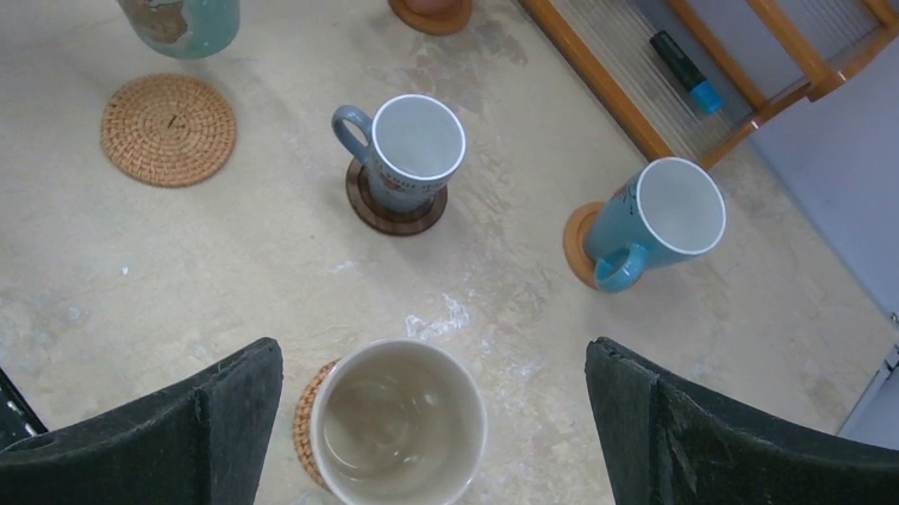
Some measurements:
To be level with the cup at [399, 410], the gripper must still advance 9.5 cm.
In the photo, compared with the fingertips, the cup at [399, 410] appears lower.
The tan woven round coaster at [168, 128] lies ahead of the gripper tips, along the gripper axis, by 27.6 cm.
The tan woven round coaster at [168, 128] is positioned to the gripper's left.
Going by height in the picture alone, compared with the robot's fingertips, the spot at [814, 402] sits lower.
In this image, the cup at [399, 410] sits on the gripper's left.
